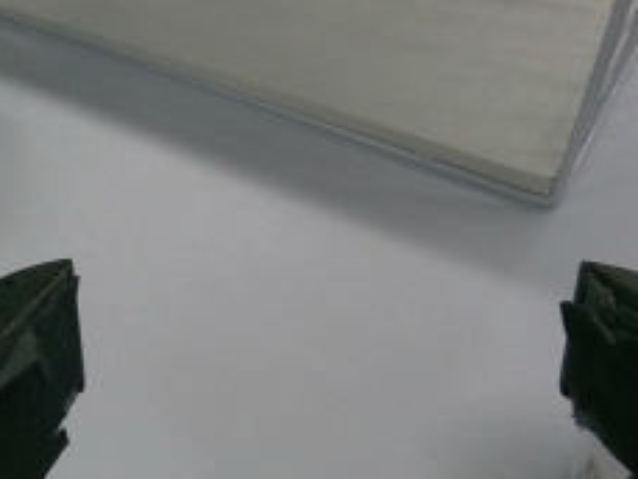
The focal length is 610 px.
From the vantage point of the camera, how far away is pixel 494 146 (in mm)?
273

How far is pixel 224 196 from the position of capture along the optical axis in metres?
0.281

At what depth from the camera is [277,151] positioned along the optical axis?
0.978 ft

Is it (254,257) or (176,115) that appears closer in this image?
(254,257)

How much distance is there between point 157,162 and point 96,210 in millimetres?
39

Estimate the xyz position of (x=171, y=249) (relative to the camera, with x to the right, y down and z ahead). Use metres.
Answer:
(-0.065, 0.004, 0.261)

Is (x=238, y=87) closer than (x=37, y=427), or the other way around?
(x=37, y=427)

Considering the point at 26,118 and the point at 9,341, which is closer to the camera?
the point at 9,341

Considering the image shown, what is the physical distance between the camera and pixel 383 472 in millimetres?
196

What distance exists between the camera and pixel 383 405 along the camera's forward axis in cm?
21.1

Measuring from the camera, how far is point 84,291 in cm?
24.9

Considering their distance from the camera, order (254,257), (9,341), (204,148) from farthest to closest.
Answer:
(204,148) > (254,257) > (9,341)

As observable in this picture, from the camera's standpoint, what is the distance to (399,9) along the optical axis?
13.78 inches

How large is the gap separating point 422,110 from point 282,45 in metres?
0.093

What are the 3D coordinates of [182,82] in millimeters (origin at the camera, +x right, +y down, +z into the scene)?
(-78, -89, 340)

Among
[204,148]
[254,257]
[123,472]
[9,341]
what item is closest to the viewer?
[9,341]

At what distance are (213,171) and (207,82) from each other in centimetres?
6.6

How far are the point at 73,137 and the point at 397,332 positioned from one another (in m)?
0.202

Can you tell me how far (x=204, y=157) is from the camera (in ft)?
0.980

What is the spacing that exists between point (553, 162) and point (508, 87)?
2.12 inches

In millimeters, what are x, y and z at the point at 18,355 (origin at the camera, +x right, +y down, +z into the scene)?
(-37, 14, 72)

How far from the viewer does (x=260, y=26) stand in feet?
1.150
